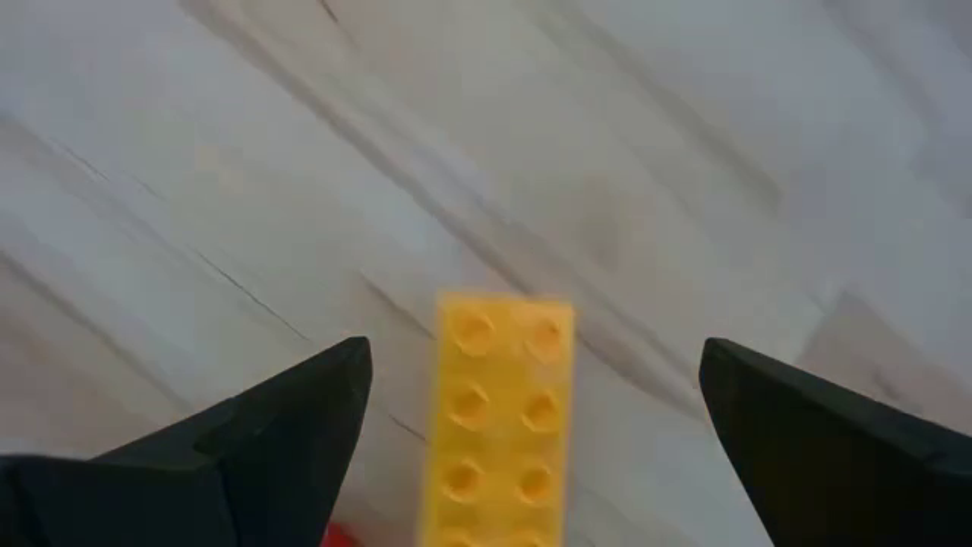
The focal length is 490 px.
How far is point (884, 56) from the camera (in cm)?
14.6
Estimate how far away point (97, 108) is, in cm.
12.3
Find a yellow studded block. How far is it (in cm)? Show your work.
Location: (501, 412)
Endpoints: (433, 419), (566, 428)
Apparent size = sqrt((566 - 433)^2 + (428 - 419)^2) = 133 px
True size ≈ 2.9 cm
Depth = focal length * true size / apparent size = 490 * 2.9 / 133 = 10.7 cm
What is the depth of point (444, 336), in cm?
11.0
